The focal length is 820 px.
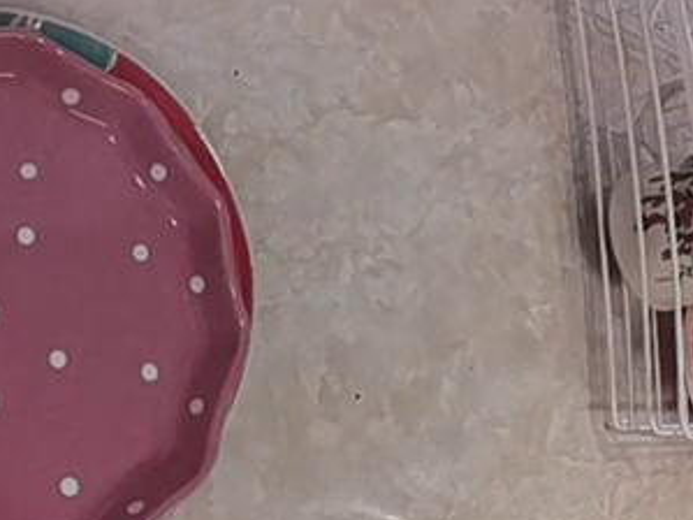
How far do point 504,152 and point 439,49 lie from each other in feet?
0.237

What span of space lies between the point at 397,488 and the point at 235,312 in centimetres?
14.3

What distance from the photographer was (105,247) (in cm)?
29.0

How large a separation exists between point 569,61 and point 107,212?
36.4cm

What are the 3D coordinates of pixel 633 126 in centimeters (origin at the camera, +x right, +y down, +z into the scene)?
(20.7, -9.7, 56.2)

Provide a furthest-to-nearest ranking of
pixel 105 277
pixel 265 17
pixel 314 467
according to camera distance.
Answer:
1. pixel 265 17
2. pixel 314 467
3. pixel 105 277

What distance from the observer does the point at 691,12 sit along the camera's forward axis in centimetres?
66.0

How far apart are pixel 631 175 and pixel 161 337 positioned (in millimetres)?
312

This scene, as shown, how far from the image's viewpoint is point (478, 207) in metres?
0.461

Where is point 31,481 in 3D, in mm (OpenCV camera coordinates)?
(-105, 72, 252)

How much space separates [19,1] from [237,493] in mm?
239

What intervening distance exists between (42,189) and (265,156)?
0.133 meters

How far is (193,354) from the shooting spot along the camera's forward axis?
29.8cm

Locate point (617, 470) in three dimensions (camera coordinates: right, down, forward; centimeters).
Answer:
(16.6, 12.9, 47.5)

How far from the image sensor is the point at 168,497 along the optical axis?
0.862ft

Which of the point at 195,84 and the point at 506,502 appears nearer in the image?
the point at 195,84

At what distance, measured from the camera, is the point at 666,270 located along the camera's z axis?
441 mm

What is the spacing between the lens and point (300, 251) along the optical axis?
390 millimetres

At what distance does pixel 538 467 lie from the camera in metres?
0.441

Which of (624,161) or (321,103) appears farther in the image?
(624,161)

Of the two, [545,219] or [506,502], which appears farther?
[545,219]

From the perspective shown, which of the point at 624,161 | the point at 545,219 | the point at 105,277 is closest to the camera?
the point at 105,277

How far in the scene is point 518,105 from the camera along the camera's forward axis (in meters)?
0.501
